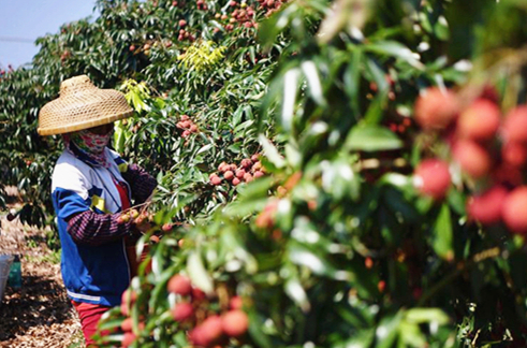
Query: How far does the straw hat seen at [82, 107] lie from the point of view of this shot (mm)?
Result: 4391mm.
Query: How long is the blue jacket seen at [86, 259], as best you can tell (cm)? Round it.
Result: 62cm.
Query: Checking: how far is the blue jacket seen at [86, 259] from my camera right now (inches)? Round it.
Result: 168in.
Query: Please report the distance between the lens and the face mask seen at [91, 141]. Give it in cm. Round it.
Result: 437cm.
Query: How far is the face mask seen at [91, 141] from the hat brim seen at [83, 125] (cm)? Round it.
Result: 9cm.
